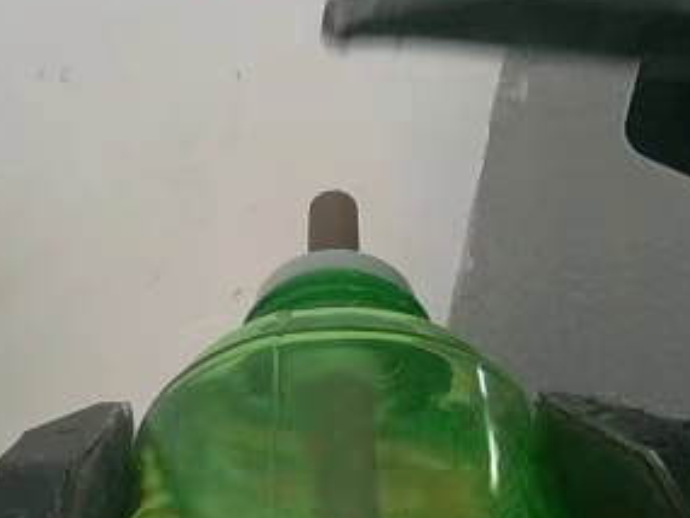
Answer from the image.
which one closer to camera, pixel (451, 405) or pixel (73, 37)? Pixel (451, 405), it seems.
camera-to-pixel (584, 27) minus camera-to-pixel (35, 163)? -7.4in, approximately.
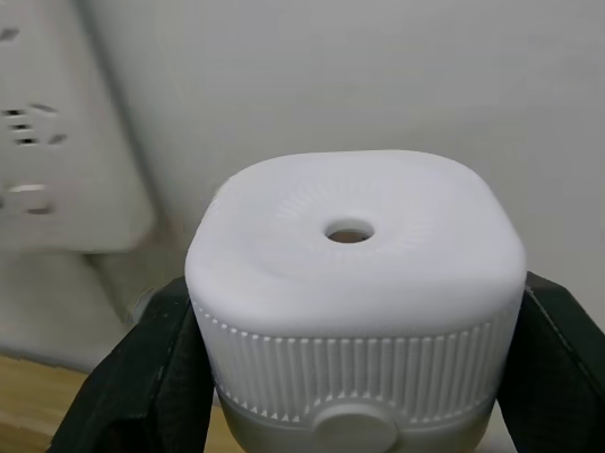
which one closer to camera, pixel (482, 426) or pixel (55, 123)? Pixel (482, 426), it seems.
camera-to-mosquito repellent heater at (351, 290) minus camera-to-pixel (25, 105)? -4.7in, approximately.
